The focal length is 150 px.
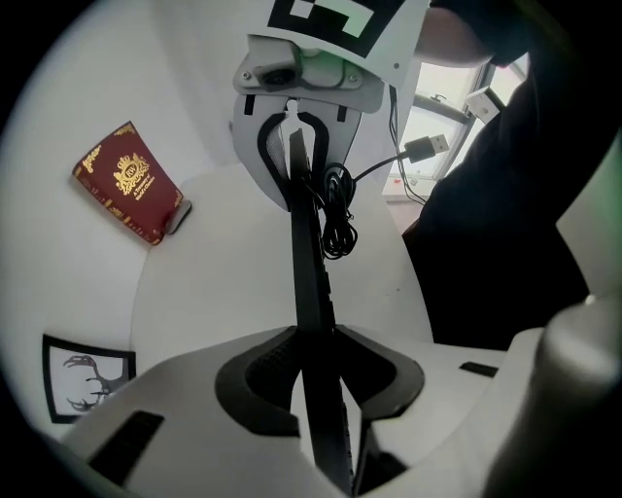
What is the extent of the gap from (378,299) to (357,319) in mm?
46

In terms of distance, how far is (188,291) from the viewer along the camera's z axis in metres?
0.229

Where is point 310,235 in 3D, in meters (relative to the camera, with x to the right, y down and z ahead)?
(-0.001, -0.012, 0.118)

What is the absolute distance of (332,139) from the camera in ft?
0.317

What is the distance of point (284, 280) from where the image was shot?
232 millimetres

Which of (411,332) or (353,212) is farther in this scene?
(353,212)

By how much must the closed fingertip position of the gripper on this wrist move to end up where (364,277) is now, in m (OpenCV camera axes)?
(0.077, -0.010, 0.115)

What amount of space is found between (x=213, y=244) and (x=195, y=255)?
0.155 feet

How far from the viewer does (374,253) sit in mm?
243

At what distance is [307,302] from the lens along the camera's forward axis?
4.05 inches

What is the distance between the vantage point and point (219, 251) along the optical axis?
0.263 m

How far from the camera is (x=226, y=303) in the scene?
0.218 meters

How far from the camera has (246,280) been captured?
0.772 ft

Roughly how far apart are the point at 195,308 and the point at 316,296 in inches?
9.86

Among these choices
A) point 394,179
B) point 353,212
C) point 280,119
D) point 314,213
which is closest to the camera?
point 280,119

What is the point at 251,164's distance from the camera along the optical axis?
10.9 cm

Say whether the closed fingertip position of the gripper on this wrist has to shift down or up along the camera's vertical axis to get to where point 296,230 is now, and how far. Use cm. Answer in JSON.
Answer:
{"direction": "up", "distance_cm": 7.1}

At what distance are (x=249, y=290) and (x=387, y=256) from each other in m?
0.242

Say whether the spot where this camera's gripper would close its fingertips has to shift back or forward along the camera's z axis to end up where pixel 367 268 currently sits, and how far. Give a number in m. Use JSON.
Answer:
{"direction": "forward", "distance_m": 0.121}

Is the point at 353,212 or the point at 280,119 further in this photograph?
the point at 353,212

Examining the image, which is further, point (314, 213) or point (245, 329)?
point (245, 329)

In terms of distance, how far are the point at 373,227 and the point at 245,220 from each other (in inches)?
10.35

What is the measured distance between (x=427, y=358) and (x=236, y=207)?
0.465 meters

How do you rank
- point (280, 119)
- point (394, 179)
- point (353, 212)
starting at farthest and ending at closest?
point (394, 179), point (353, 212), point (280, 119)

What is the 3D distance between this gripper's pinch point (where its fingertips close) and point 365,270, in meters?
0.146

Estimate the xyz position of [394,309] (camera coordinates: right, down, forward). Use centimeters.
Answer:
(12.5, 9.0, 19.8)

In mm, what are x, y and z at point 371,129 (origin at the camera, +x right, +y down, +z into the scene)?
(407, -825, 792)
